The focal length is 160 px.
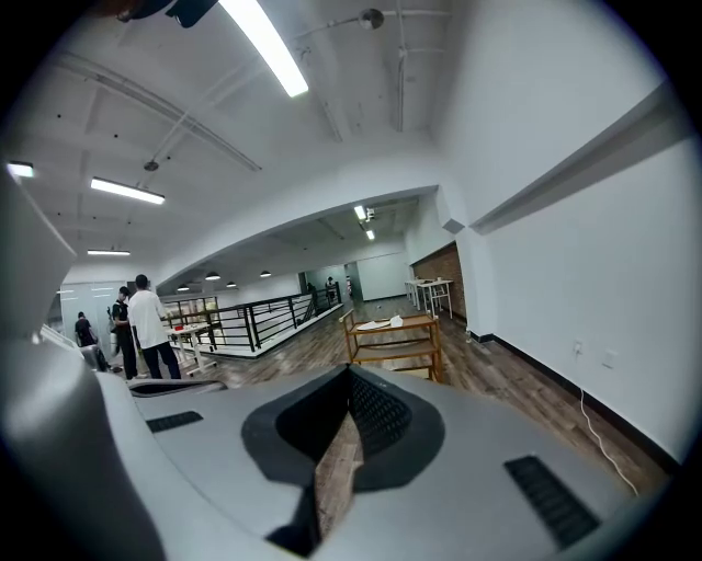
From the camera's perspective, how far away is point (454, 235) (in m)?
2.112

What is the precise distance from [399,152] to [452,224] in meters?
1.244

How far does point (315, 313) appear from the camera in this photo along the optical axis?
507.7 centimetres

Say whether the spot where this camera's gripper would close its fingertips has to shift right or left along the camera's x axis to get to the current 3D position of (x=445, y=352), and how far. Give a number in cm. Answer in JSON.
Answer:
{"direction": "right", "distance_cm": 119.3}

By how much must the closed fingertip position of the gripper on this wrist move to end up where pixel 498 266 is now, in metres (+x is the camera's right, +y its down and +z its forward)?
(1.678, -0.251, 1.377)

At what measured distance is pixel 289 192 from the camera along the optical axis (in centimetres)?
234.7

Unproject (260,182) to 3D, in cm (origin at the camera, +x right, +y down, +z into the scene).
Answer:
(-156.9, -180.8, 245.5)

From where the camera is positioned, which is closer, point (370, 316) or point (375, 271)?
point (370, 316)

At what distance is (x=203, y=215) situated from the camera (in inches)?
112.13

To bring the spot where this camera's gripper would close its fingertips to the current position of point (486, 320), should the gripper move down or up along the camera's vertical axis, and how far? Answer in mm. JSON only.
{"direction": "down", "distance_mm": 396}

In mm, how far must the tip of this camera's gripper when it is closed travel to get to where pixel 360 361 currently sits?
1229

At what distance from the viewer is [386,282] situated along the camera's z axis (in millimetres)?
5809

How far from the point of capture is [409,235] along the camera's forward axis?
17.437ft

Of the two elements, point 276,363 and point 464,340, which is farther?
point 276,363

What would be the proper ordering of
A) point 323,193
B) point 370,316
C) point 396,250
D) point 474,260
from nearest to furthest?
point 474,260 < point 323,193 < point 370,316 < point 396,250

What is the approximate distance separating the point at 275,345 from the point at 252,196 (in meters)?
2.920

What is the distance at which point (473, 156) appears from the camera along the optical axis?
120.1 cm

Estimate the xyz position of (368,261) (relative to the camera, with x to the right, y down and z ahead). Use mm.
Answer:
(672, -831, 5893)

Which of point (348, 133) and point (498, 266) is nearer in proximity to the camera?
point (498, 266)

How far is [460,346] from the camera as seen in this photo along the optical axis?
5.899 ft

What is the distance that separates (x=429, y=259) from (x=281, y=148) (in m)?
4.189

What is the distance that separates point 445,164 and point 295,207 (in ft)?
7.365

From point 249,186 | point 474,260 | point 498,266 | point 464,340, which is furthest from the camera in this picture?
point 249,186

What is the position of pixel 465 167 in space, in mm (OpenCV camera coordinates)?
(1304, -1319, 1401)

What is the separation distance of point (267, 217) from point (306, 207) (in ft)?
2.430

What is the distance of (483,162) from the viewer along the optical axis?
110.5cm

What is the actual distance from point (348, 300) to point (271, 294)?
2.606 meters
